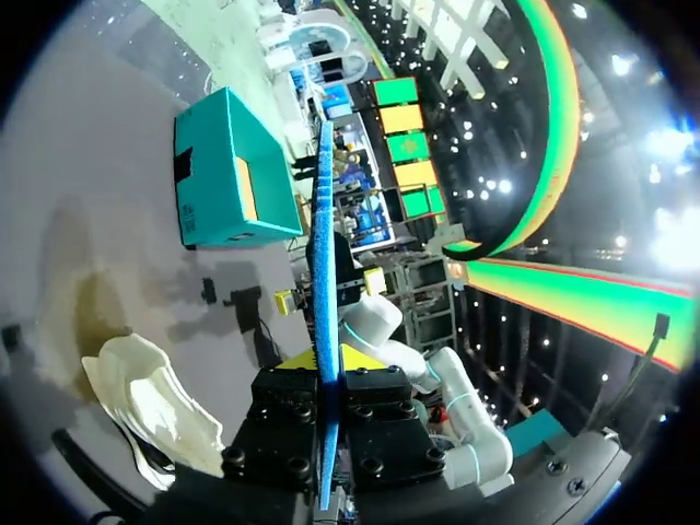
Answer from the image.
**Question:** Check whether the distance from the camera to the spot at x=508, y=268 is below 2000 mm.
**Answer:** no

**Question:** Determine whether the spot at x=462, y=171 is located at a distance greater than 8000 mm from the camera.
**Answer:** no

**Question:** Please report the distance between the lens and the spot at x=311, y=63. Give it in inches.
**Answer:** about 158 in

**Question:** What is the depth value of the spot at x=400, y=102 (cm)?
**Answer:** about 556 cm

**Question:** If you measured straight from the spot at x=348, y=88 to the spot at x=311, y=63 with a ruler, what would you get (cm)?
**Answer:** about 189 cm

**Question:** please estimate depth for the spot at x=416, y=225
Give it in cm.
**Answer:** about 626 cm

